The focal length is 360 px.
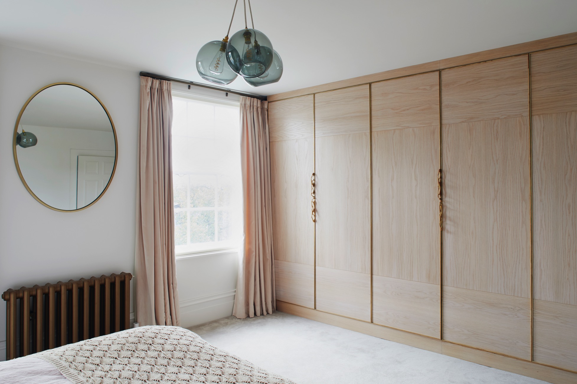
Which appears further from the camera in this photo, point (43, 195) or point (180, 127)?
point (180, 127)

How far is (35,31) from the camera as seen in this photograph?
2.57 m

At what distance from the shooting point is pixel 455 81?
315 cm

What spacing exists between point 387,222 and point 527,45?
185 cm

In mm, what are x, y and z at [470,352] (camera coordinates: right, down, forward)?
(1539, 1355, 3057)

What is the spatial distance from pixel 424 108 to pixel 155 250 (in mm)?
2866

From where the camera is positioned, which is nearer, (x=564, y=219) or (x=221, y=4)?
(x=221, y=4)

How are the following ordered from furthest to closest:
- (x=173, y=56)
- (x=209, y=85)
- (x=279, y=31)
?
(x=209, y=85) → (x=173, y=56) → (x=279, y=31)

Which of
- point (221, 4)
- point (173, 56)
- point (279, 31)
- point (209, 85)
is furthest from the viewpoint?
point (209, 85)

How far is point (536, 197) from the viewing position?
2.79 meters

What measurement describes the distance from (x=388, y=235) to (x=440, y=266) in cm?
55

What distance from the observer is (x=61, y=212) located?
305 centimetres

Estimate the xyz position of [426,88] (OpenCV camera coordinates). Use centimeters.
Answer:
(126, -95, 331)

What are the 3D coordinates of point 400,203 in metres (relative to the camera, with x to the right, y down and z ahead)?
(1.08, 0.11, 3.47)

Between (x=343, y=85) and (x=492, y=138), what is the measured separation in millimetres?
1564

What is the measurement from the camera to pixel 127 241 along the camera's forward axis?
3447 millimetres

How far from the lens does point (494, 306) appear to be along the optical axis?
9.66 ft

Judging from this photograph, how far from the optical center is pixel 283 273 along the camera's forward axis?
443 centimetres

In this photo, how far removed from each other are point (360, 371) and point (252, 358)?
3.02 feet

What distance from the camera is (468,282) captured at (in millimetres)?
3074

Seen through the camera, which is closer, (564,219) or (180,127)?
(564,219)

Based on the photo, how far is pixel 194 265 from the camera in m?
3.96

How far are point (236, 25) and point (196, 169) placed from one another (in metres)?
1.91
